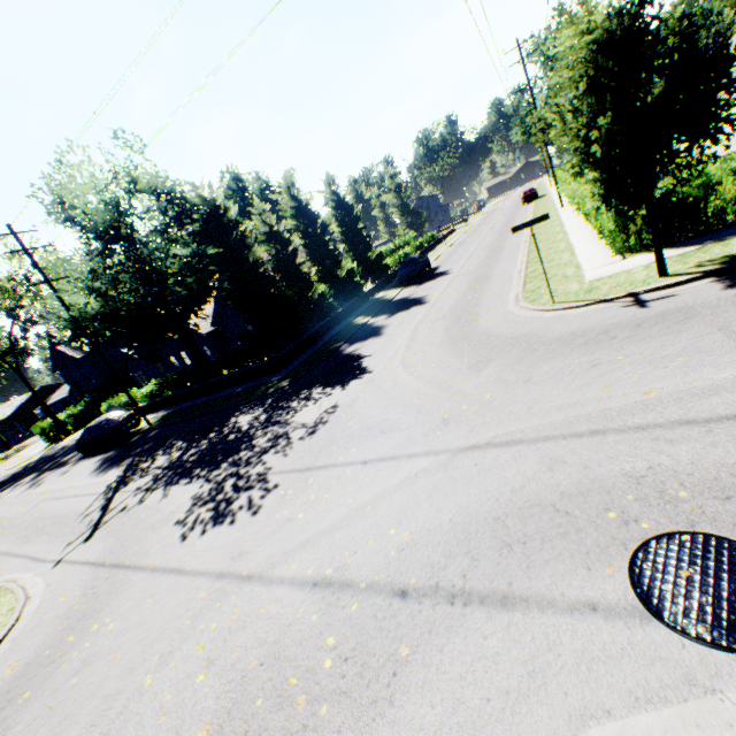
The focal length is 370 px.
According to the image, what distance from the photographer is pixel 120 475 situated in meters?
14.9

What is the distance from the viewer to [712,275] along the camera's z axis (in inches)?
327

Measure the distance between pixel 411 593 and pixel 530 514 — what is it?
178 centimetres

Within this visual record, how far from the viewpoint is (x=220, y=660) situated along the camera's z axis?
471 centimetres

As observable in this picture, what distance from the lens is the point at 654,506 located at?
13.3ft

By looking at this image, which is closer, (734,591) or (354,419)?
(734,591)

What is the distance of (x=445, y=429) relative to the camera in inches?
289

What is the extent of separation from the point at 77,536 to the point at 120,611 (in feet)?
19.8

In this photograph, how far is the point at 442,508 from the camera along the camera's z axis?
5.41 metres

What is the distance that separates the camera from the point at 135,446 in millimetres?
18703

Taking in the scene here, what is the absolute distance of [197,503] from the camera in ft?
30.5

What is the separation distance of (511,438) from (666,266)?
752 centimetres

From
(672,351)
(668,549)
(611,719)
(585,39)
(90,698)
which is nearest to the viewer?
(611,719)

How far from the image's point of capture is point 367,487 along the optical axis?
6.73 meters

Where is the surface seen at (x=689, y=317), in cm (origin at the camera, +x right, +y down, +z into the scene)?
(627, -98, 718)

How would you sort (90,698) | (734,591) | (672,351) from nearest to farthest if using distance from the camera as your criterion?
1. (734,591)
2. (90,698)
3. (672,351)

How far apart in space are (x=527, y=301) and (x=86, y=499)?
685 inches

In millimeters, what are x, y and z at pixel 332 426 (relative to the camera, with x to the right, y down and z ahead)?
(-952, 1577, 9992)

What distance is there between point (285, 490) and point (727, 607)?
22.5 ft

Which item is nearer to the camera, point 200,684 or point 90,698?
point 200,684

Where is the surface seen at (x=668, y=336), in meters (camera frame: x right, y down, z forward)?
(5.64, -0.59, 6.91)

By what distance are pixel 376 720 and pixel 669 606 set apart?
280cm
